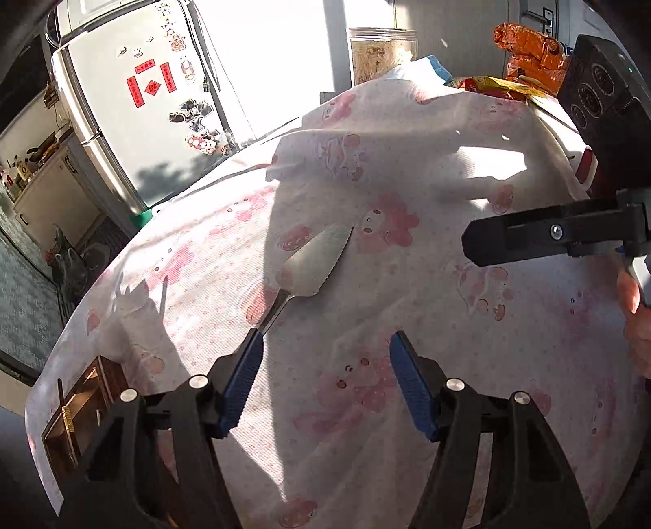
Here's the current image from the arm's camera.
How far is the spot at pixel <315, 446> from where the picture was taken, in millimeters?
121 mm, roughly.

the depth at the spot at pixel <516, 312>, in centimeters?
It's 14.7 cm away.

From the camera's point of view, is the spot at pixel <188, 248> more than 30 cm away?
No.

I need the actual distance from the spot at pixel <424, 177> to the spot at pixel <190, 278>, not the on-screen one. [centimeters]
22.6 cm

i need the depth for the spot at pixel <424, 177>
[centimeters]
Approximately 19.9 cm.

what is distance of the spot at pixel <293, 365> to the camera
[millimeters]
It's about 151 mm away.

